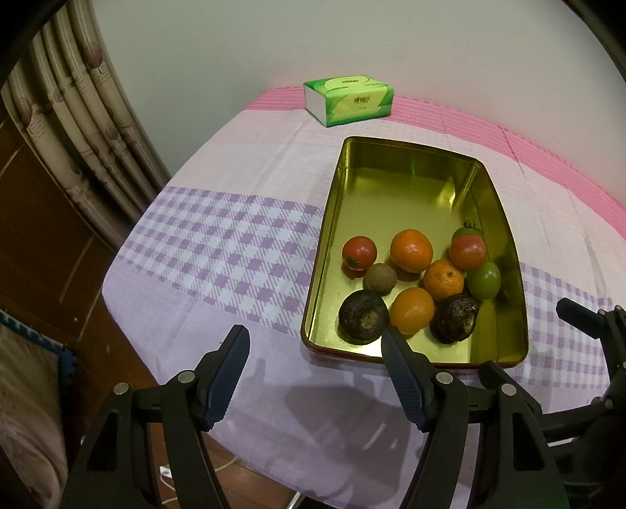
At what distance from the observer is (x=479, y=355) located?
164 millimetres

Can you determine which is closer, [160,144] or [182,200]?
[182,200]

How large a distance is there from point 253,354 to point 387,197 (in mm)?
214

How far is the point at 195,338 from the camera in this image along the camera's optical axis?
0.642 ft

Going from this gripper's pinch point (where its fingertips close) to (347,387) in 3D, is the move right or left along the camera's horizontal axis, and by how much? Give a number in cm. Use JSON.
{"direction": "right", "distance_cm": 2.6}

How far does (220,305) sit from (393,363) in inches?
6.68

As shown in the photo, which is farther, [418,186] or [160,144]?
[160,144]

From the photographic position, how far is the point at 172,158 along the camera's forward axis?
2.744ft

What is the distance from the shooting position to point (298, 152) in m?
0.315

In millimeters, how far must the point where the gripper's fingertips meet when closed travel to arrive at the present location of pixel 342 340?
65

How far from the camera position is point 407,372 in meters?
0.079

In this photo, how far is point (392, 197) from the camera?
25.6 centimetres

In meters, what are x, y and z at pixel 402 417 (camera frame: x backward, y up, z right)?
(-0.150, -0.118, 0.069)

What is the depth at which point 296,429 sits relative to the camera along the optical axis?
0.153m

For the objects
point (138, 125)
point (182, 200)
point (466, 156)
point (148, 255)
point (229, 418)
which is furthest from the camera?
point (138, 125)

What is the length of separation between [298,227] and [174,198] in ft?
0.660

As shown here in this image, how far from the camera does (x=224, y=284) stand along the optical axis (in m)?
0.222

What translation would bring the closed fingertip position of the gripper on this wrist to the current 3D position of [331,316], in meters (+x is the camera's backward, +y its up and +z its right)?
(-0.066, -0.009, 0.015)

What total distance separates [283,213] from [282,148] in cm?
13.5

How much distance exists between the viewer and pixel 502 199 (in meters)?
0.250

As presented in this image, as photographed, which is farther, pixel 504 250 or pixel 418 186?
pixel 418 186

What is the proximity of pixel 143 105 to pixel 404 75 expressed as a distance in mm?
898

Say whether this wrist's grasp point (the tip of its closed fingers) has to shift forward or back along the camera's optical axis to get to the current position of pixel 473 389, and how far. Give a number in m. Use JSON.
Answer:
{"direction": "back", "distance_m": 0.063}

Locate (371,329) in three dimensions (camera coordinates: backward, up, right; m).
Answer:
(-0.170, -0.048, 0.042)

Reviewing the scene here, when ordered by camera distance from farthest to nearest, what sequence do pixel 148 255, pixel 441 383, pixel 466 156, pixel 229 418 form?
pixel 148 255
pixel 466 156
pixel 229 418
pixel 441 383

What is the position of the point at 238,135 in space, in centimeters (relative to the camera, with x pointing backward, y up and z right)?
(-36.6, 22.8, -13.4)

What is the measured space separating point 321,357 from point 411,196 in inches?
7.89
